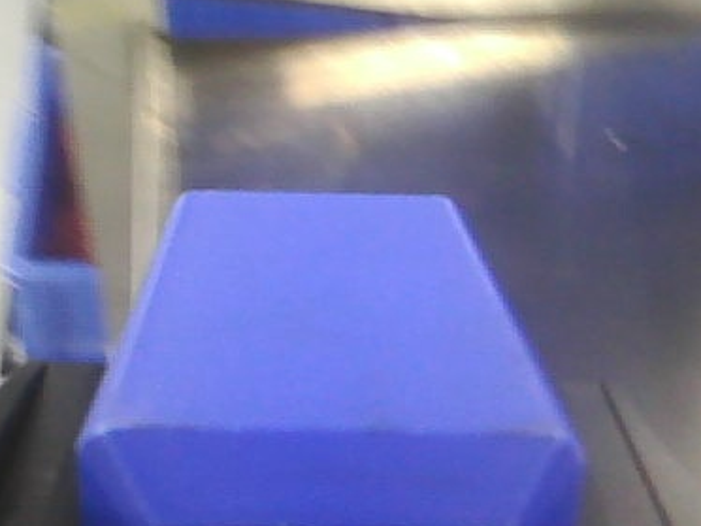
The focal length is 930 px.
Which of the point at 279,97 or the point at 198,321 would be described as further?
the point at 279,97

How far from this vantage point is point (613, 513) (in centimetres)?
8.8

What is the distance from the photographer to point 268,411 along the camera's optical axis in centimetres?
7.9

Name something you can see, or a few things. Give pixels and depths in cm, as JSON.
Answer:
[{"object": "upright steel post", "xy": [100, 110], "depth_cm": 54.6}]

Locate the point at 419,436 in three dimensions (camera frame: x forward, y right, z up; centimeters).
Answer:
(7.8, 0.6, -1.4)

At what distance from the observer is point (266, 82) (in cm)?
52.4

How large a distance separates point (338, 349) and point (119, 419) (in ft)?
0.074

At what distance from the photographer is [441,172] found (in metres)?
0.485

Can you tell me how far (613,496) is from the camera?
0.090m

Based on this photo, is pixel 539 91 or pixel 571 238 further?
pixel 539 91

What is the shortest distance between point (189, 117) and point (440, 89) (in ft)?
0.476

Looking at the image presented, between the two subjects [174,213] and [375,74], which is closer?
[174,213]

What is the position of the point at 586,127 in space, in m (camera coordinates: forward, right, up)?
(0.525, 0.130, 0.075)

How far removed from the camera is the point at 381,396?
8.3 centimetres

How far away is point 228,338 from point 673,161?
462mm

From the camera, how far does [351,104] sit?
1.699 ft

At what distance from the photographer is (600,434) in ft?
0.327
